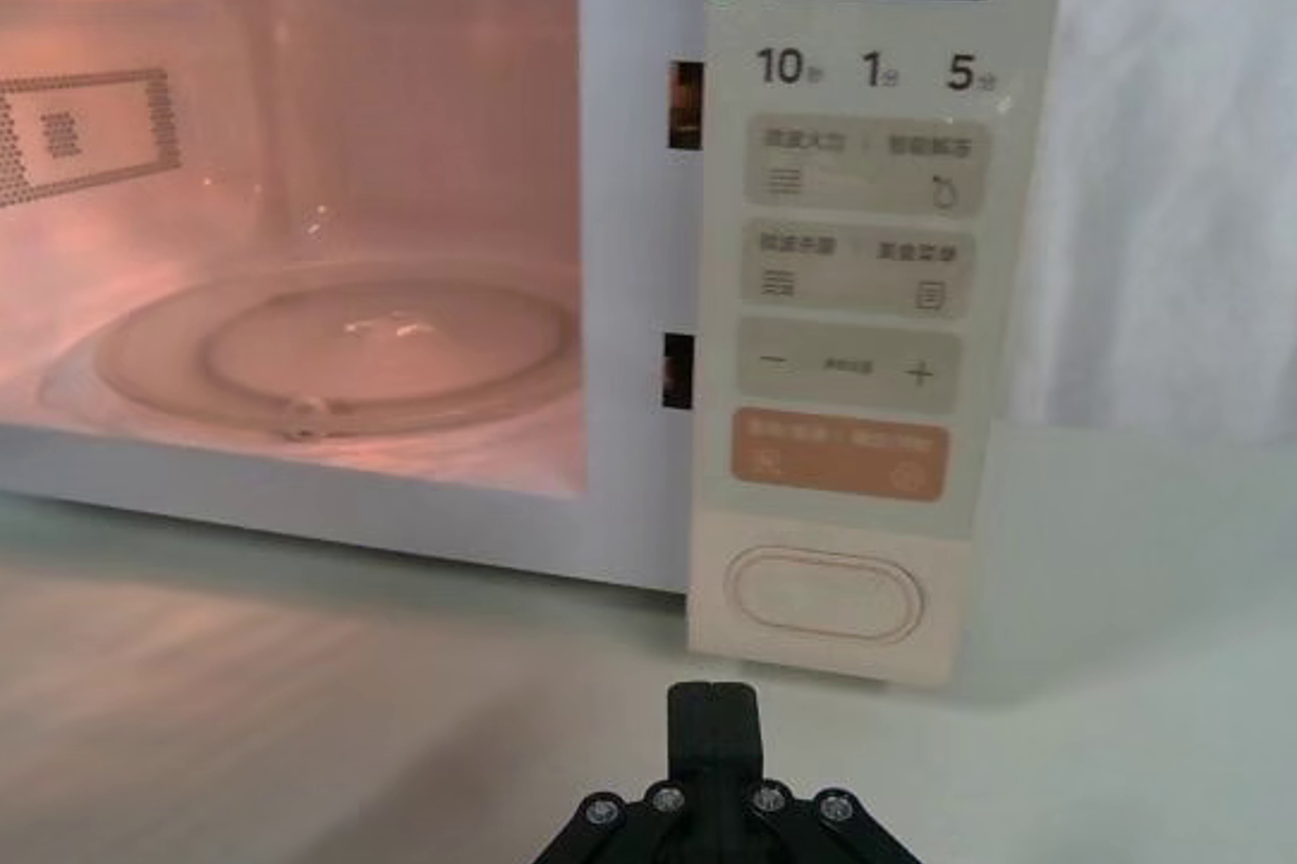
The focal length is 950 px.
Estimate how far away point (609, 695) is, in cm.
29.8
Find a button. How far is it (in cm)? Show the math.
Pixel: (790, 589)
Opposite edges: (725, 581), (922, 607)
Size in the image = sqrt((922 - 725)^2 + (607 - 581)^2) = 199 px
True size ≈ 5.8 cm
Depth = focal length * true size / size in the image = 950 * 5.8 / 199 = 27.7 cm
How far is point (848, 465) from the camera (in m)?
0.260
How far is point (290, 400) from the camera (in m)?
0.378
